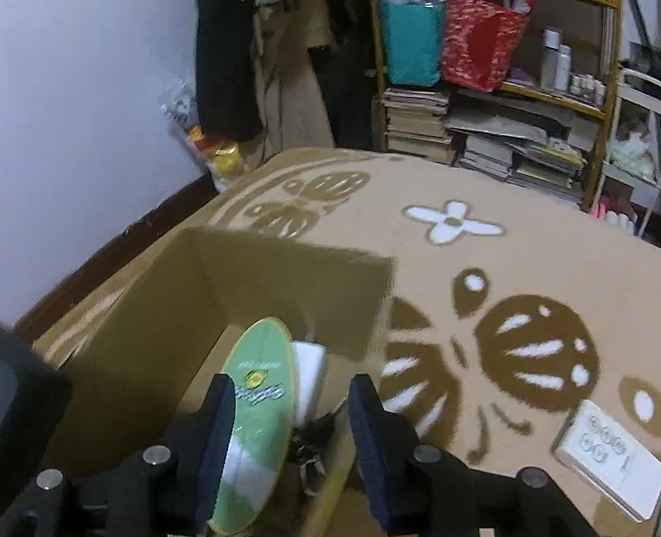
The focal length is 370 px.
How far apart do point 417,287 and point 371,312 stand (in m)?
0.11

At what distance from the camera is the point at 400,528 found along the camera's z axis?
2.40 inches

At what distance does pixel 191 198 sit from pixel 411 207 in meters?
1.08

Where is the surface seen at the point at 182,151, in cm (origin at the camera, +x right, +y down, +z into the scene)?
(-51.5, -42.3, 118.7)

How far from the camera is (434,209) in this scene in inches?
16.46

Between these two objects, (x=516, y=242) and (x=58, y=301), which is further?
(x=58, y=301)

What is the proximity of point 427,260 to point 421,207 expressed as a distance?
0.10 metres

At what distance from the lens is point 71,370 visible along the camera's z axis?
0.514 feet

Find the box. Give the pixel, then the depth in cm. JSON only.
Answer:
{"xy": [148, 347], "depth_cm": 21.6}

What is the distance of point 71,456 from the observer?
0.16 meters

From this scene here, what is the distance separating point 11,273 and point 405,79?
1284 millimetres

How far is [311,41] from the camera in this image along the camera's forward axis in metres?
0.94

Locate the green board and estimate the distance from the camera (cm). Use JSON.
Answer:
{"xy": [256, 419], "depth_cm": 20.1}

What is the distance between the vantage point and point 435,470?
0.07 meters

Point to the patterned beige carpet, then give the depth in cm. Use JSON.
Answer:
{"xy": [531, 282], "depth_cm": 31.9}

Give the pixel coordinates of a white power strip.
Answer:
[611, 458]

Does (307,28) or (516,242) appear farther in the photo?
(307,28)

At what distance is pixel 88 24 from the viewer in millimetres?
715

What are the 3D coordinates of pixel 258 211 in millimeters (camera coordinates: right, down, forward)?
(-91, -73, 464)

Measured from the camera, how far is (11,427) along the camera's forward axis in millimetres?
65

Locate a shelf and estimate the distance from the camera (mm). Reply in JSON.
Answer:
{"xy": [553, 98], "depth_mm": 798}

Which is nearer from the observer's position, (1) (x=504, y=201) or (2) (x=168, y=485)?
(2) (x=168, y=485)
